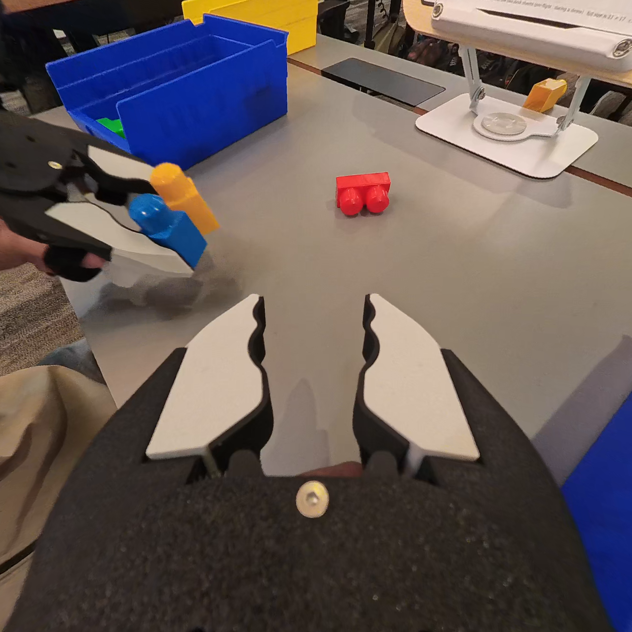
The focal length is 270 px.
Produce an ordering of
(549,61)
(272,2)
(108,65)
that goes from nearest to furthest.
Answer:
(549,61) < (108,65) < (272,2)

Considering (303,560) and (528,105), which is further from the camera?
(528,105)

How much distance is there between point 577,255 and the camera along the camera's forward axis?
0.284 m

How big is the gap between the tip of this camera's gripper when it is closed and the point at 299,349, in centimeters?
11.0

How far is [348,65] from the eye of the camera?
22.93 inches

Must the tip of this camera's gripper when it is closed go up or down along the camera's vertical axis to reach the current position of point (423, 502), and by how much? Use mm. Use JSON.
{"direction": "down", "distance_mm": 44}

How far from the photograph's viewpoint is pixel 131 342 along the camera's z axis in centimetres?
25.7

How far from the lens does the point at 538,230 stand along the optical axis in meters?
0.305

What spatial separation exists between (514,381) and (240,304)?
0.760ft

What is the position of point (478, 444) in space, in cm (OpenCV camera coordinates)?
(3.8, 3.0, 6.2)

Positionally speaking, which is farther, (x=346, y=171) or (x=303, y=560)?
(x=346, y=171)

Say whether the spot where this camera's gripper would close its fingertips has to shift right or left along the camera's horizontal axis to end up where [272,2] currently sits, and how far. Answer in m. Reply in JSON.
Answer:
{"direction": "left", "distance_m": 0.088}

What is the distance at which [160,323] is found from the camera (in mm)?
267

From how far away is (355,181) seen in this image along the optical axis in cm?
31.8

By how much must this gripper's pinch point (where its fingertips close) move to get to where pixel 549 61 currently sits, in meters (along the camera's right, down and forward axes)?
(0.242, -0.253, 0.130)

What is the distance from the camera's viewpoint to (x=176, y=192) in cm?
21.9

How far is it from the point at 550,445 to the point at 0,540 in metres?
0.412

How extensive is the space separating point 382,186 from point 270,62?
0.282 meters

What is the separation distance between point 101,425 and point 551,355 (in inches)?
18.17

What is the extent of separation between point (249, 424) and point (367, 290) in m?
0.226

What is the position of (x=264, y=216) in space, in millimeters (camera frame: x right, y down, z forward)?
(-66, -129, 343)

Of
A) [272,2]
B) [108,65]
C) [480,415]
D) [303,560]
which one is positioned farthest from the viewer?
[272,2]

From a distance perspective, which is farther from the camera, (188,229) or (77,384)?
(77,384)

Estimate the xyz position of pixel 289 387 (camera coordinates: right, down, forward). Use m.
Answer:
(-0.022, 0.061, 0.228)

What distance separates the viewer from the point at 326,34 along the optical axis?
1.182 m

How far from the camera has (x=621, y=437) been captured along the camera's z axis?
0.170 m

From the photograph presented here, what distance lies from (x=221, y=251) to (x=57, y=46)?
83.9 cm
